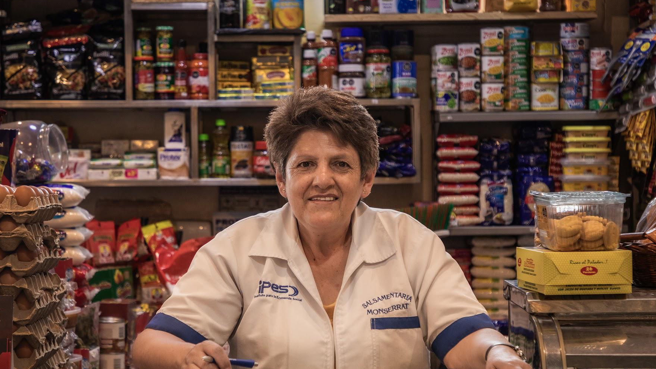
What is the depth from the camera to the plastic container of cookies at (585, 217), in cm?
198.4
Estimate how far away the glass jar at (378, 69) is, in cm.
451.2
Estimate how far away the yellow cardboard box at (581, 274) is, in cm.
194.8
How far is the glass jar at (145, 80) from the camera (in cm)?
450.8
